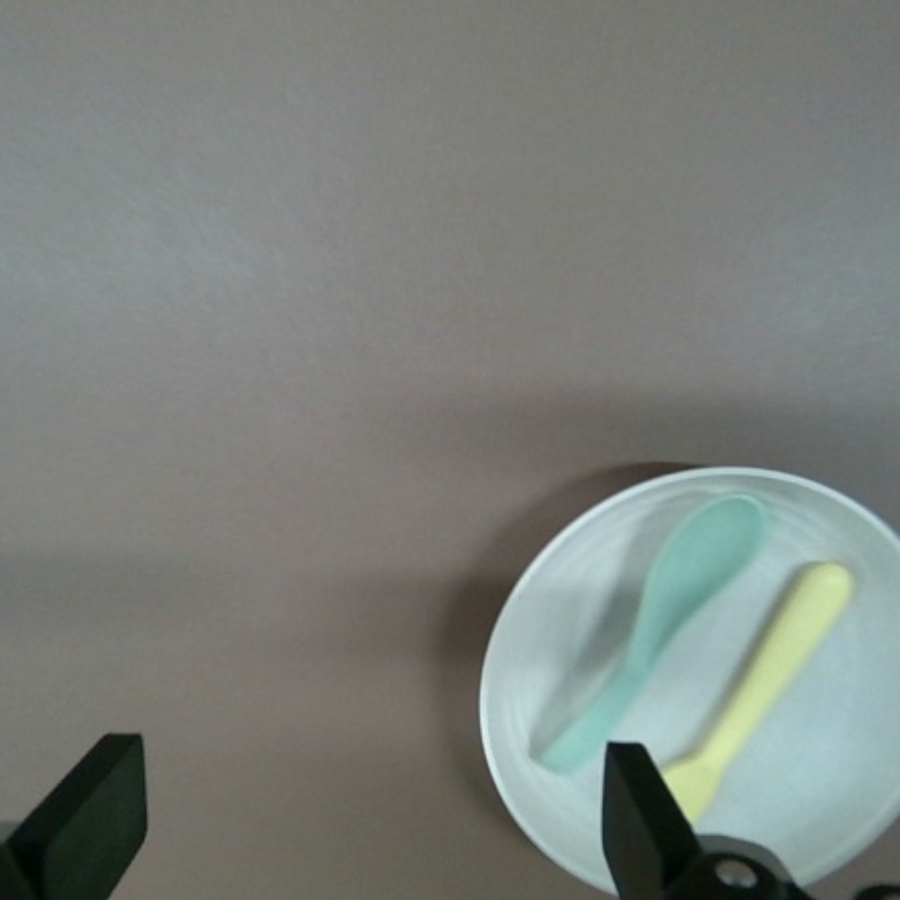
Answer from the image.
Does reaching the spoon at pixel (x=665, y=621) mean moving the hand left or right?
Answer:
right
How distant is the fork at pixel (x=770, y=673) from the gripper fingertips in mm? Just the number.
Answer:
243
Relative to the TCP, is the plate at pixel (x=870, y=754) off to the right?
Answer:
Yes.
